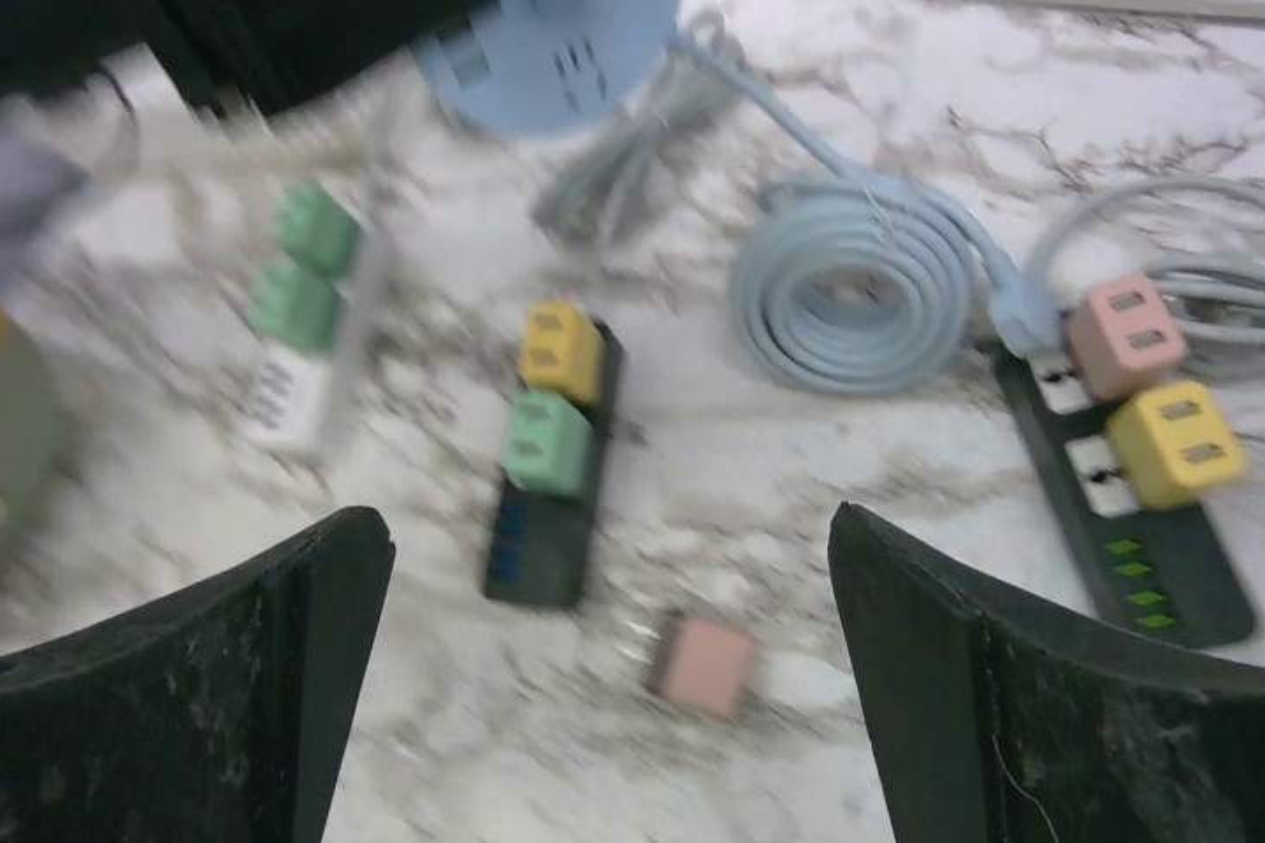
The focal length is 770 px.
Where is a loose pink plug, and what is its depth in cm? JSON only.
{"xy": [705, 664], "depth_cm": 35.0}
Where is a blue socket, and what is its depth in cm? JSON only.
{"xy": [542, 36], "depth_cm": 27.0}
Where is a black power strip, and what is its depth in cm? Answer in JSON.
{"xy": [550, 510], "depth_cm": 39.0}
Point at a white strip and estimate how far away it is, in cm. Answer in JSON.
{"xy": [290, 396], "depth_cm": 46.0}
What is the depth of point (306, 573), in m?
0.113
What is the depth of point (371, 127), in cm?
55.0
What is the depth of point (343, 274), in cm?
47.5
